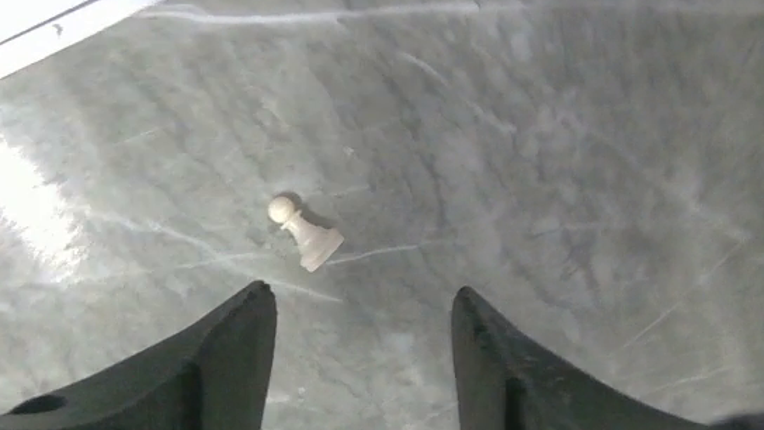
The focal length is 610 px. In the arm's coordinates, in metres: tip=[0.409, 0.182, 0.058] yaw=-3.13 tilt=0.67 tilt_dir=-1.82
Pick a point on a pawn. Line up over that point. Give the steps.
Pawn: pixel (319, 240)
Going straight down, the gripper lands at: (337, 243)
Gap right in the picture ≈ -0.005 m
Gap up in the picture ≈ 0.001 m
Picture right, in the arm's axes = (cos(yaw), sin(yaw)) = (cos(-3.13), sin(-3.13)) = (-1.000, -0.012)
Picture up, in the arm's axes = (-sin(yaw), cos(yaw)) = (0.012, -1.000)
Move = gap right * picture right + gap up * picture up = -0.005 * (-1.000, -0.012) + 0.001 * (0.012, -1.000) = (0.005, -0.001) m
New position = tip + move = (0.409, 0.182) + (0.005, -0.001) = (0.414, 0.181) m
Distance to move = sqrt(0.005^2 + (-0.001)^2) = 0.005 m
Lined up already (within 0.02 m)? 0.005 < 0.02, so yes
